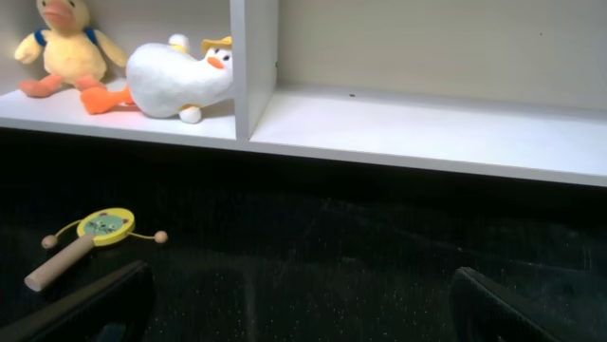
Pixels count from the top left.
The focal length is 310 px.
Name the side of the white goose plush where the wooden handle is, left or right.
left
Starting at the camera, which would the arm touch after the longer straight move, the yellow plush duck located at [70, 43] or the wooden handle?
the yellow plush duck
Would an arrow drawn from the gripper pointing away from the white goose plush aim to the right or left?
right
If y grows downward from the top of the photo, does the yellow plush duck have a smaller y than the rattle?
yes
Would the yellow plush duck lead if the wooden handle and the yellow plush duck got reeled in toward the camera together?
no
